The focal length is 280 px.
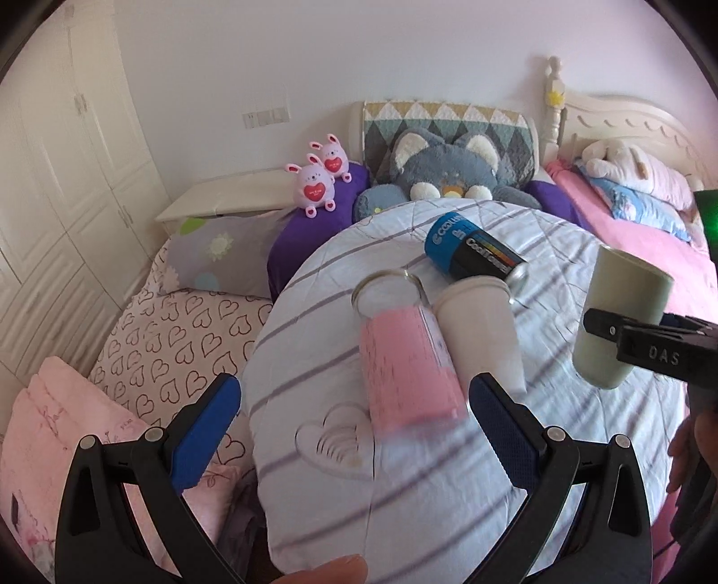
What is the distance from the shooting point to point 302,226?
69.2 cm

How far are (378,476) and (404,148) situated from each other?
0.95 metres

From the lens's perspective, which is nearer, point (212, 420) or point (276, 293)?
point (212, 420)

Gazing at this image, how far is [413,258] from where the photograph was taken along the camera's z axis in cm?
34.3

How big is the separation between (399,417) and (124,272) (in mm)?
1888

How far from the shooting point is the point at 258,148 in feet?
4.14

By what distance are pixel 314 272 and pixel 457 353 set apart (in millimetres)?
208

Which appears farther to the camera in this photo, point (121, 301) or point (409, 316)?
point (121, 301)

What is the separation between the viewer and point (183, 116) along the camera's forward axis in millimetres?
1126

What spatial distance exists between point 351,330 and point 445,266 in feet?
0.41

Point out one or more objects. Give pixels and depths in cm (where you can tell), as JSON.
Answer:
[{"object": "white cup", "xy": [483, 328], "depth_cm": 19.3}, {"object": "pink-sleeved glass", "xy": [404, 355]}, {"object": "blue can", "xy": [471, 252], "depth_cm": 26.3}]

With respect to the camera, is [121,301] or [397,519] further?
[121,301]

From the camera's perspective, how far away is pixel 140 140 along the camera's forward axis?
1.20 m

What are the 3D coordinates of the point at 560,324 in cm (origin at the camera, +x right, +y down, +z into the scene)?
(23.2, 3.2, 24.6)

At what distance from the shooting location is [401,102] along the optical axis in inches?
35.31

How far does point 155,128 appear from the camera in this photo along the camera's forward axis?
1.18 meters

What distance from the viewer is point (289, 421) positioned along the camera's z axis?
0.22m

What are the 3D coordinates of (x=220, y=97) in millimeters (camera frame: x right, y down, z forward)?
(-688, -1031, 1042)
